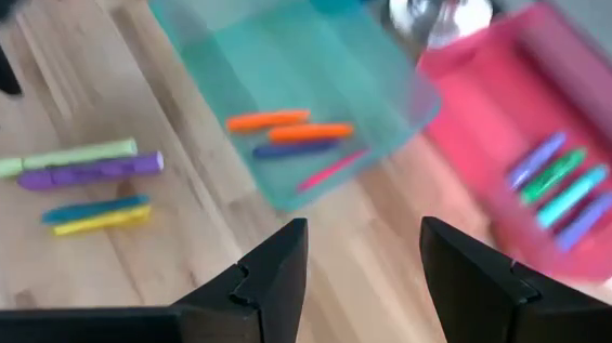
Q1. Measured only along the gripper's pointing direction, how far away from the fingertips is the yellow-green marker located at (7, 167)?
A1. 198 mm

Q2. Along the approach direction, how far must the gripper still advance to reach the pale green marker located at (560, 205)?
A2. 223 mm

Q3. How far laterally do the gripper fingers have to travel to be aligned with the yellow-green marker located at (7, 167)?
A3. left: 306 mm

Q4. Lateral offset, tool tip to the pale green marker located at (560, 205)?
A4. right: 218 mm

